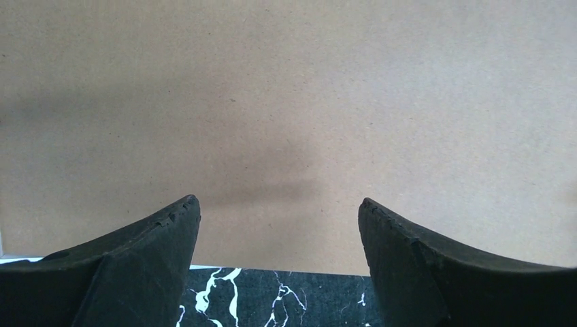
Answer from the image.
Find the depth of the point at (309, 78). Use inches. 7.0
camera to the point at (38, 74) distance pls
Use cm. 17.6
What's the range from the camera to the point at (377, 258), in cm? 11.9
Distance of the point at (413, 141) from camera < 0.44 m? yep
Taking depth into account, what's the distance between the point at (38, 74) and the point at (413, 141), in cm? 23.6
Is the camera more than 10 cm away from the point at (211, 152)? yep
